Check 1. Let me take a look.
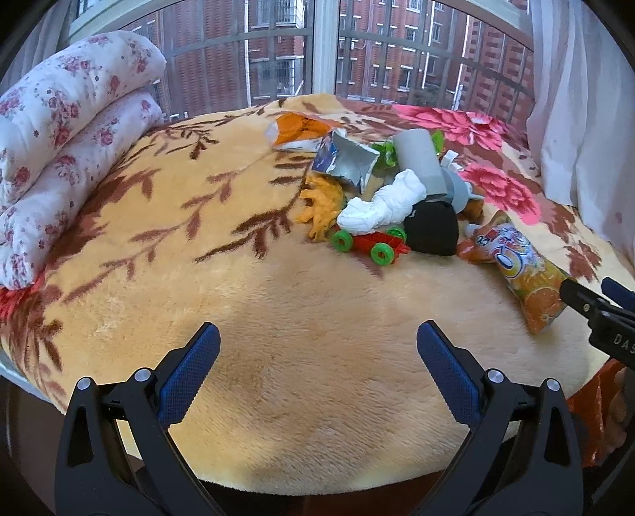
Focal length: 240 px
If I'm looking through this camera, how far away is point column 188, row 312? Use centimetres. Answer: 16.0
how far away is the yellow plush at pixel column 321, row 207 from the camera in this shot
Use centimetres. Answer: 24.1
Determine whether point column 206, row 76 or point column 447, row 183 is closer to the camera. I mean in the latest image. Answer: point column 447, row 183
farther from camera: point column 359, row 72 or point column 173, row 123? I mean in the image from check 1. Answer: point column 359, row 72
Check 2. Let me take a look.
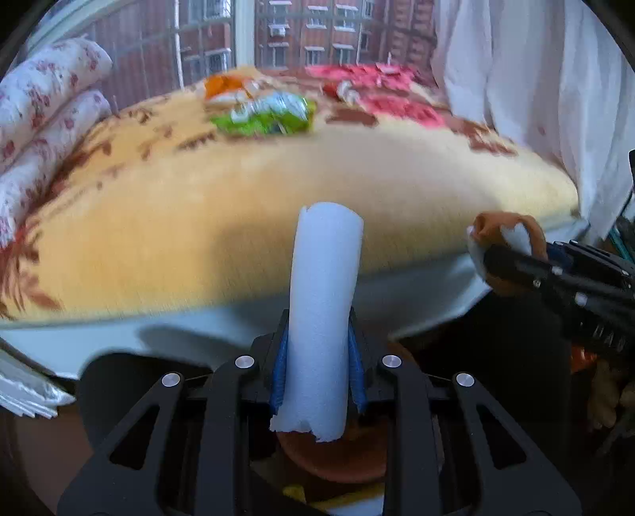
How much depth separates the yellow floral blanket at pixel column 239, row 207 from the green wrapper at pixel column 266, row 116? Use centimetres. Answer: 10.6
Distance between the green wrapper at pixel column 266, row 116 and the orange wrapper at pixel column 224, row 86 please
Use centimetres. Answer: 17.8
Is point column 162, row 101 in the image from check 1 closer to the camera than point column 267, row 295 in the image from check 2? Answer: No.
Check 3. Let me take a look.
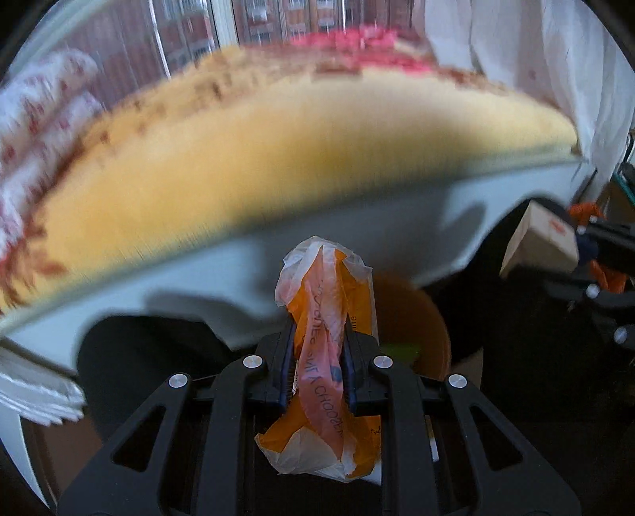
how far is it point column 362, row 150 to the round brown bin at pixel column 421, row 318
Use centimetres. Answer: 29.4
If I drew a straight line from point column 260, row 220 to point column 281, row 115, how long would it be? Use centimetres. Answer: 9.5
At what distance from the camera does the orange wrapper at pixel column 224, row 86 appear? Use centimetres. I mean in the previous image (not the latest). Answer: 34.2
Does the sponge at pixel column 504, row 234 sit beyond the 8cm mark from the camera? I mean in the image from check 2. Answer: Yes.
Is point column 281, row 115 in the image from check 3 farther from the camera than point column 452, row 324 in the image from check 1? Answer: Yes.
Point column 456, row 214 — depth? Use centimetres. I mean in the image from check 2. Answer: 19.5
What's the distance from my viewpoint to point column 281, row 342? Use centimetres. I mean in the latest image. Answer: 8.6
